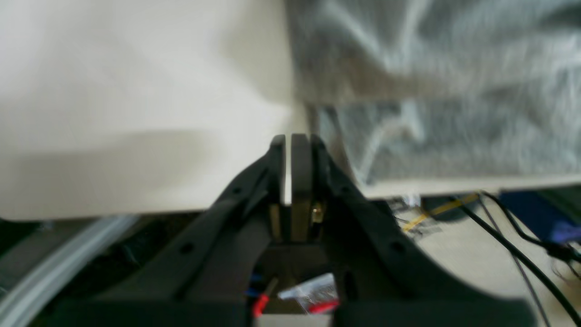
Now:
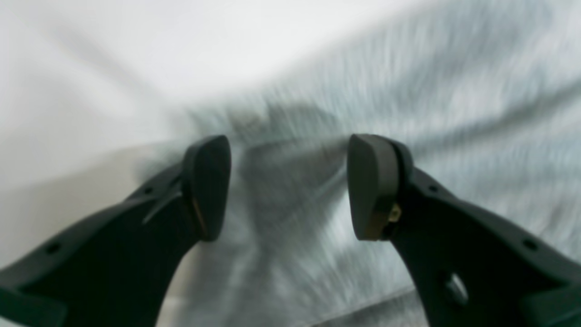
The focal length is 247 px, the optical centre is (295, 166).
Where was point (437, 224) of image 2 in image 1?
on the gripper
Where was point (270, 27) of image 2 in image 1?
out of view
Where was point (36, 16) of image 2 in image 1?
out of view
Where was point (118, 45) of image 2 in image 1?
out of view
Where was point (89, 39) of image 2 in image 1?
out of view
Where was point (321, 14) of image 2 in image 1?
out of view
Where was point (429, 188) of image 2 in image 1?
on the gripper
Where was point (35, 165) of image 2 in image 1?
out of view
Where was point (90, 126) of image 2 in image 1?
out of view
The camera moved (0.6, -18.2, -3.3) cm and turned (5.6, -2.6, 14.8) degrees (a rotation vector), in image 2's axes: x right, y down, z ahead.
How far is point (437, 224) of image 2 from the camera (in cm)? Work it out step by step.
Same point in image 1: it moves with the camera, so can't triangulate
Depth ≈ 7.0 cm
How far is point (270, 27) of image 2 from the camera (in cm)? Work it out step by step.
Same point in image 1: out of view, so can't triangulate
Depth ≈ 11.9 cm
